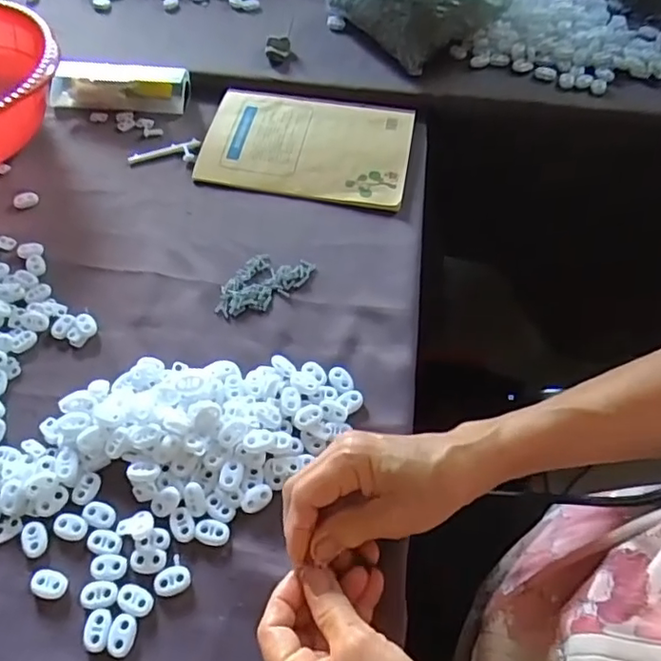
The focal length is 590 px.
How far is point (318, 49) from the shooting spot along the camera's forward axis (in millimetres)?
702

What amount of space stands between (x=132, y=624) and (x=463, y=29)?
684 millimetres

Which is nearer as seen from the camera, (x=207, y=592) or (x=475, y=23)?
(x=207, y=592)

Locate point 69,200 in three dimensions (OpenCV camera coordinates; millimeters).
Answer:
(-263, -131, 565)

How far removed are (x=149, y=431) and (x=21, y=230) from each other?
267 millimetres

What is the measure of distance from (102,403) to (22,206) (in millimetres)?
257

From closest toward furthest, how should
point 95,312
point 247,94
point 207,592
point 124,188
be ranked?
point 207,592 < point 95,312 < point 124,188 < point 247,94

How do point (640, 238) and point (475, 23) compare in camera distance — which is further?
point (640, 238)

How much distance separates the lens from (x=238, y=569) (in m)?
0.377

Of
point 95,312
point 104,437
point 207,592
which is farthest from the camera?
point 95,312

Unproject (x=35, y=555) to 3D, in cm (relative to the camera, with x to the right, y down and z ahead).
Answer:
(-19.1, 14.6, 37.3)

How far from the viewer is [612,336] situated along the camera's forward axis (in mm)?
941

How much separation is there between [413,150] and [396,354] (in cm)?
24.1

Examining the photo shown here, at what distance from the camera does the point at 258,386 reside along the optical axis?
44.1 centimetres

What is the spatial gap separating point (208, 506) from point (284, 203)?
11.89 inches

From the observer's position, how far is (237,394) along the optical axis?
43.3 centimetres

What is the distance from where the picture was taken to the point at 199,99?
65.6 centimetres

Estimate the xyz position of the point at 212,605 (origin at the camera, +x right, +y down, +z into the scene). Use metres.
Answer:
(-0.074, 0.169, 0.366)

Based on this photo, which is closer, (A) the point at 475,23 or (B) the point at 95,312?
(B) the point at 95,312

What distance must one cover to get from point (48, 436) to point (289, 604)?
209mm

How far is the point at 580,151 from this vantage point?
707 millimetres

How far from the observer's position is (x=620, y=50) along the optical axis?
700 mm

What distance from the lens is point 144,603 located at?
362 millimetres
